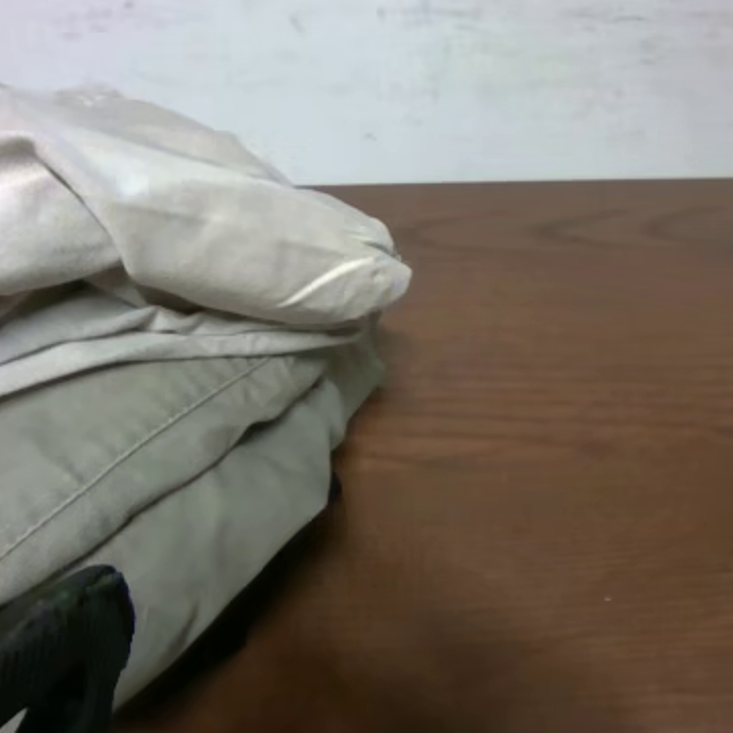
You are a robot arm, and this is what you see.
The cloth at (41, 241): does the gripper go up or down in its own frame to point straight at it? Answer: up
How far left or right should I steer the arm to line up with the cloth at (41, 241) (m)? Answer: left 0.104 m
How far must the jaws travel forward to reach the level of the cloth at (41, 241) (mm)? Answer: 95 mm
